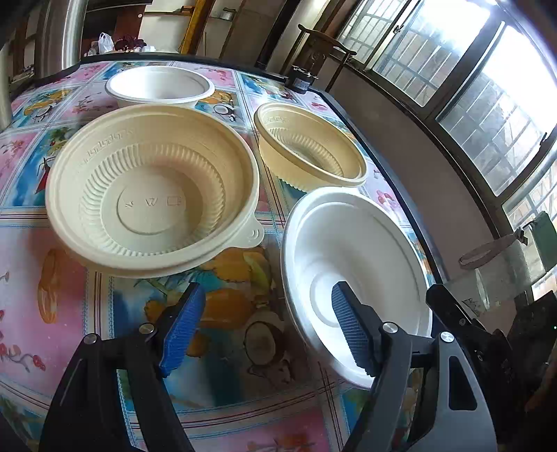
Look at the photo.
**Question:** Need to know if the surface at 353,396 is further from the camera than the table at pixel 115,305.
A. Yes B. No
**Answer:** A.

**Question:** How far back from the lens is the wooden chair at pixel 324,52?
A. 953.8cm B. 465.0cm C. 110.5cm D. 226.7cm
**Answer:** C.

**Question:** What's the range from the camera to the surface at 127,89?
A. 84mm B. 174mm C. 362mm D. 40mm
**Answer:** B.

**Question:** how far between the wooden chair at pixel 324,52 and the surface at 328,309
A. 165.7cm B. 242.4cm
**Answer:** A.

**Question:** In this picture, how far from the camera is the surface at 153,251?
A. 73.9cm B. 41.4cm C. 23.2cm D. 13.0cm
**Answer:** D.

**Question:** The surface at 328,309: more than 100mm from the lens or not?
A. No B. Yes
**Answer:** B.

